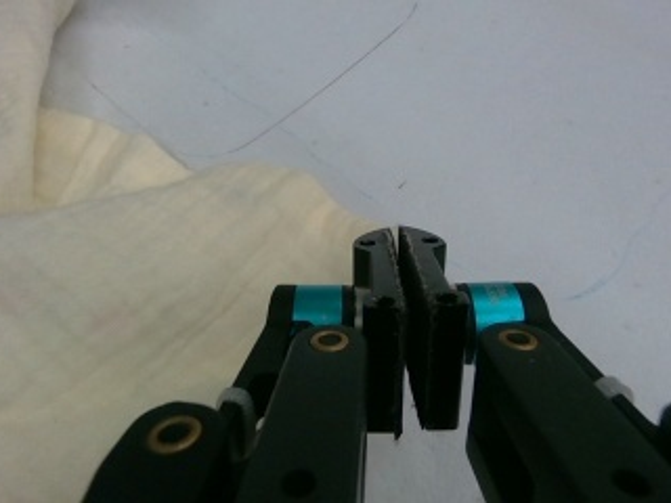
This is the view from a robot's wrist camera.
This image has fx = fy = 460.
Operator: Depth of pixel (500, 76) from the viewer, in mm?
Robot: around 190 millimeters
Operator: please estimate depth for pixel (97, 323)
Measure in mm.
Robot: around 129 millimeters
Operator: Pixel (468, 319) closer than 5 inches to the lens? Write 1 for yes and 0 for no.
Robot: 1
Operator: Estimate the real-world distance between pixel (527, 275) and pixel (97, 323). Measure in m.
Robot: around 0.134 meters
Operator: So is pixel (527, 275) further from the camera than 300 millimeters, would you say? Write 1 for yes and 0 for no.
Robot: 0
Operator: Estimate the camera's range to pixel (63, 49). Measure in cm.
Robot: around 20.0 centimeters
